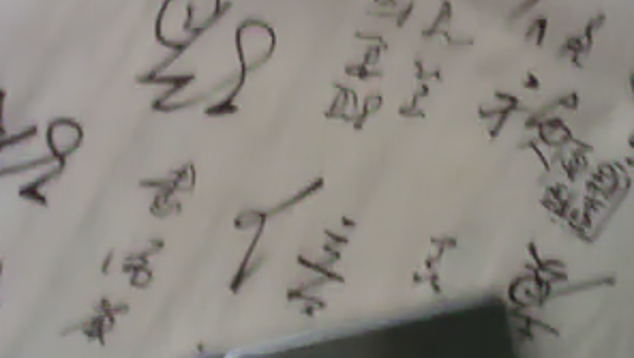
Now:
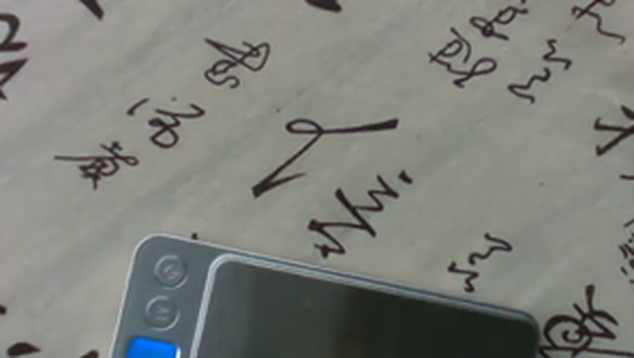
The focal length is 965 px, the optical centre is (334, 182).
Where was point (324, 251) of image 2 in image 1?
[309, 312]
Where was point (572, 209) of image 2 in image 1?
[491, 188]
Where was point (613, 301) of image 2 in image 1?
[554, 248]
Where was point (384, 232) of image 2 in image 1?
[349, 274]
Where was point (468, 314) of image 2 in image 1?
[442, 318]
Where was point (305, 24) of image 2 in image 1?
[213, 133]
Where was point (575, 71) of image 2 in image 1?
[446, 78]
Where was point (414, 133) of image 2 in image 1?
[339, 183]
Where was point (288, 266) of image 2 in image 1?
[284, 344]
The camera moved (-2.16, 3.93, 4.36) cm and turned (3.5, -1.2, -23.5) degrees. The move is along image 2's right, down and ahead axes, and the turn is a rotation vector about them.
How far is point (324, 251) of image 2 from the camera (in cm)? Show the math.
Match in image 1: (309, 312)
Lens distortion: small
Without the rotation = (309, 312) rotated by (-3.5, 1.2, 23.5) degrees = (266, 354)
Disparity in y = 354 - 251 = 103 px
Pixels from centre = 354 - 182 = 172 px
Depth = (focal length * move down - pixels from centre * move ahead) / disparity = (965 * 3.93 - 172 * 4.36) / 103 = (3792.45 - 749.92) / 103 = 3042.53 / 103 = 29.5 cm
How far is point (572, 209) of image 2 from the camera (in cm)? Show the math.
Match in image 1: (491, 188)
Lens distortion: small
Without the rotation = (491, 188) rotated by (-3.5, 1.2, 23.5) degrees = (484, 312)
Disparity in y = 312 - 209 = 103 px
Pixels from centre = 312 - 182 = 130 px
Depth = (focal length * move down - pixels from centre * move ahead) / disparity = (965 * 3.93 - 130 * 4.36) / 103 = (3792.45 - 566.8) / 103 = 3225.65 / 103 = 31.3 cm
